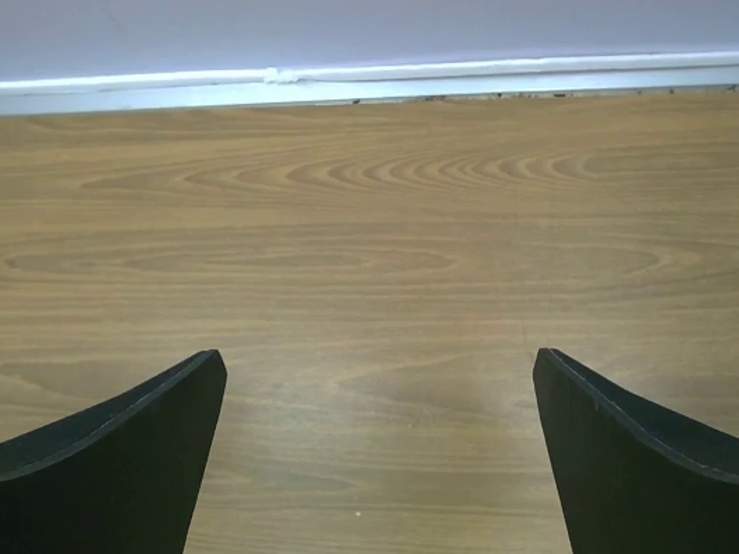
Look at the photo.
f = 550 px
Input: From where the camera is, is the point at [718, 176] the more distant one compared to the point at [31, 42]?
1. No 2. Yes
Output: 1
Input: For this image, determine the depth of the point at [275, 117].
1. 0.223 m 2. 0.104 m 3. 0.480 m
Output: 3
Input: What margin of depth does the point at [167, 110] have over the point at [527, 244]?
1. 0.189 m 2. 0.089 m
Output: 2
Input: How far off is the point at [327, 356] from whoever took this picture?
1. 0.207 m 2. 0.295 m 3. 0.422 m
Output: 3
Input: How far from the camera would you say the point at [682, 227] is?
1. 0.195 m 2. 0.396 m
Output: 2
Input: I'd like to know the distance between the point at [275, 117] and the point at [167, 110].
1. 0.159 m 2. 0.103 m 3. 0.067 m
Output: 2
